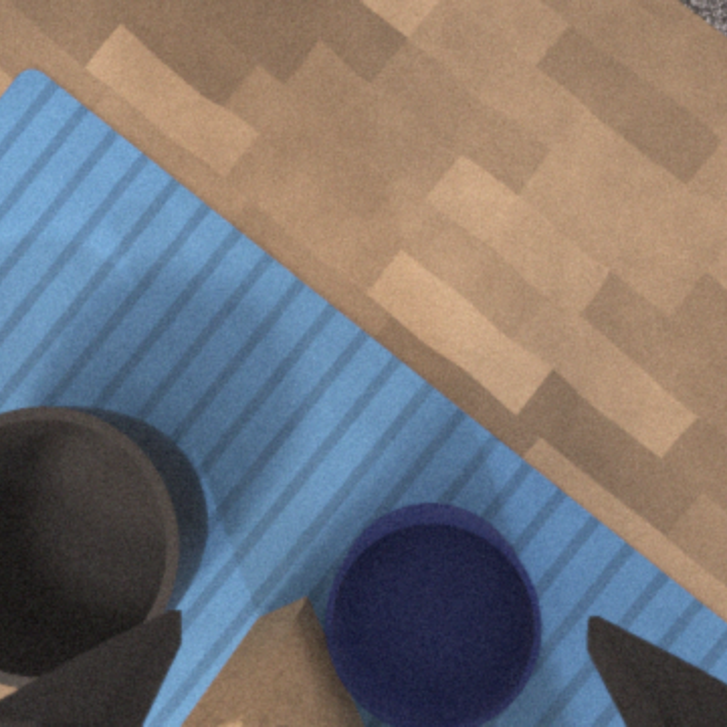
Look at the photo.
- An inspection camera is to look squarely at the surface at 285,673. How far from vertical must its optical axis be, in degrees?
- about 90°
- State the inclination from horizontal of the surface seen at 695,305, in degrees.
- about 0°
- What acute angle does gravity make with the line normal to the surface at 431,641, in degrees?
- about 0°
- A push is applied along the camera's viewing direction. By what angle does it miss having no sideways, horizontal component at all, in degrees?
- about 5°
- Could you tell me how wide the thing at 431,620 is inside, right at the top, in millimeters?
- about 78 mm
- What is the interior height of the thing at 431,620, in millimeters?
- about 29 mm
